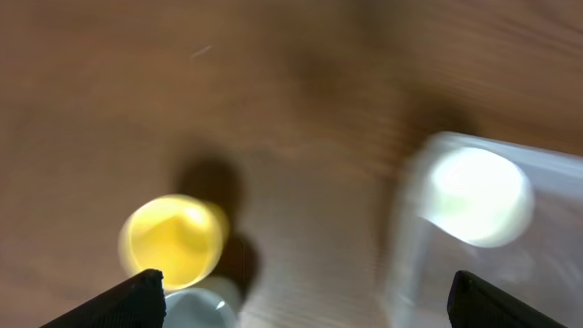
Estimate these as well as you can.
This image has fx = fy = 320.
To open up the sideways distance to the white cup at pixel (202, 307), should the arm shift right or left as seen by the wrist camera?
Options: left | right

right

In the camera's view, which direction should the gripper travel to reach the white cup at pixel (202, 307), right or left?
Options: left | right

left

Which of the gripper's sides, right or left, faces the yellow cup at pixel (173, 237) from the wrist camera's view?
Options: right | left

left

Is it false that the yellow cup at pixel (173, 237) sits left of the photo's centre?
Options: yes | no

no

